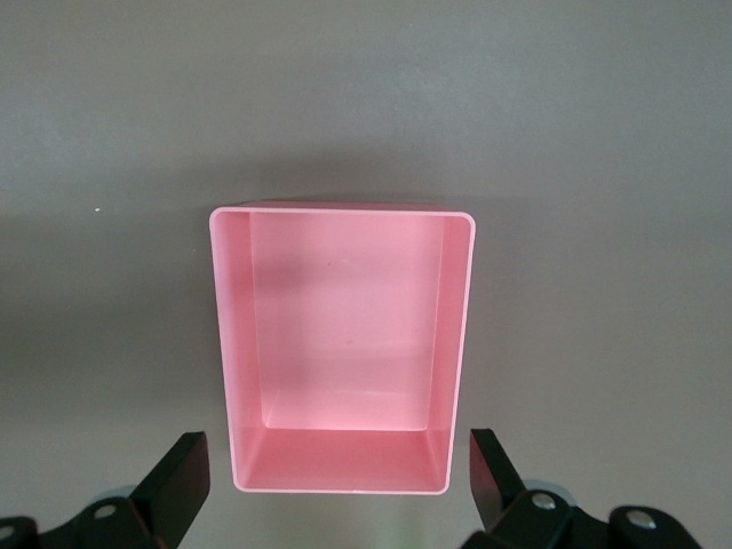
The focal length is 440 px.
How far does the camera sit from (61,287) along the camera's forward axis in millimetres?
520

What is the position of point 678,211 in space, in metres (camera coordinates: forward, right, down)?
(0.495, 0.350, -0.074)

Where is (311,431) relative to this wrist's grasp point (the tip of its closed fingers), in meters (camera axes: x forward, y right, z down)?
(0.419, -0.064, 0.145)

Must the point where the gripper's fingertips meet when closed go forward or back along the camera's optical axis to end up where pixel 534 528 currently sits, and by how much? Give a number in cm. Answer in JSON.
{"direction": "back", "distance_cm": 7.0}

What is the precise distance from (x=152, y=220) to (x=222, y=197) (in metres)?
0.085

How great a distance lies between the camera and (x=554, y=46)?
44.3 centimetres

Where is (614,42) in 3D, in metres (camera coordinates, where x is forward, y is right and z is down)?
(0.442, 0.248, -0.235)

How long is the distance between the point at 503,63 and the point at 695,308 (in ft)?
1.229

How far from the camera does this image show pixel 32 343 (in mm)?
543

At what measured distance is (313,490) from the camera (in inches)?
19.52

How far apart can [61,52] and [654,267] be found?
2.247 feet

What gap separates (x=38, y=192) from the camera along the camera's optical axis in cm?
48.5

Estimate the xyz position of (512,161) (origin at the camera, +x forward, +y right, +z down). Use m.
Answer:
(0.478, 0.156, -0.124)

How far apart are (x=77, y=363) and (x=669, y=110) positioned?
0.746 meters

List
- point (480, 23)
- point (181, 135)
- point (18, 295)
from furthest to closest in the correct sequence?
1. point (18, 295)
2. point (181, 135)
3. point (480, 23)

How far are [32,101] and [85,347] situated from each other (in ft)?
0.932

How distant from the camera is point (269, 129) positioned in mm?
466

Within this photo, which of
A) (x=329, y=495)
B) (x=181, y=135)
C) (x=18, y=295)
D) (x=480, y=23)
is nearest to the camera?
(x=480, y=23)

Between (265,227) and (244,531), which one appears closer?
(265,227)

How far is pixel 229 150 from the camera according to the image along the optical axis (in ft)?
1.550

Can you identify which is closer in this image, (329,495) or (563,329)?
(563,329)

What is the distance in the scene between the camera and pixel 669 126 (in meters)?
0.466

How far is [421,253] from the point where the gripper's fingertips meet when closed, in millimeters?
363

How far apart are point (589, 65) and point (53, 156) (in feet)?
1.881

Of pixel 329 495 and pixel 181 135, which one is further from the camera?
pixel 329 495

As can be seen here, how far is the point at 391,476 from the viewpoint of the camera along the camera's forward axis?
516mm

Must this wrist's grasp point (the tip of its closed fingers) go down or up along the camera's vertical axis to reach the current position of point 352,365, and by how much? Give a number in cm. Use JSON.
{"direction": "down", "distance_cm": 5.2}
